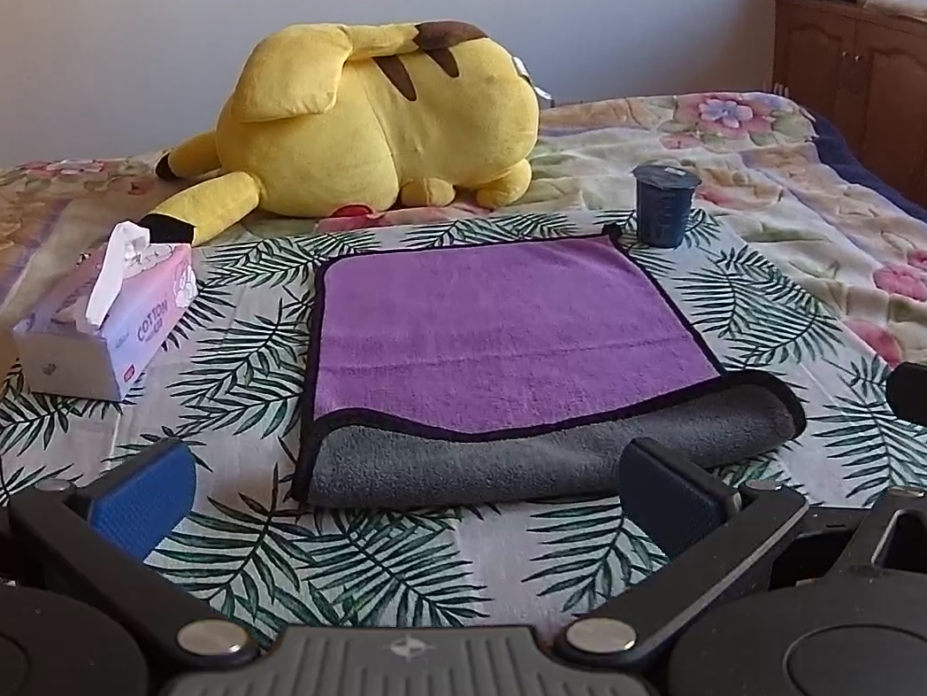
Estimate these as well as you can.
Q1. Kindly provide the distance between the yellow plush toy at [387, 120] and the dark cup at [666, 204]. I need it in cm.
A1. Approximately 32.3 cm.

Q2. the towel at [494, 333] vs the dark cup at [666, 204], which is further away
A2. The dark cup.

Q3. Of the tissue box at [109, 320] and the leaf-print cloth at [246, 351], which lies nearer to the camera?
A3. The tissue box.

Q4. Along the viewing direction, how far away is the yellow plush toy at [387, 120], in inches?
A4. Approximately 28.6 in.

